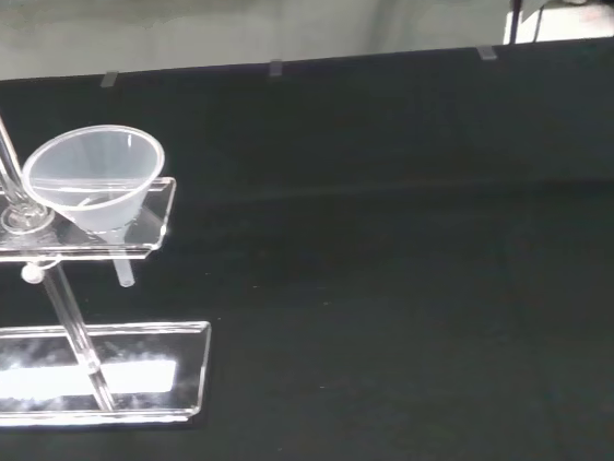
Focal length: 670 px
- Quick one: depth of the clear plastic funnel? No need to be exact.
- around 465mm
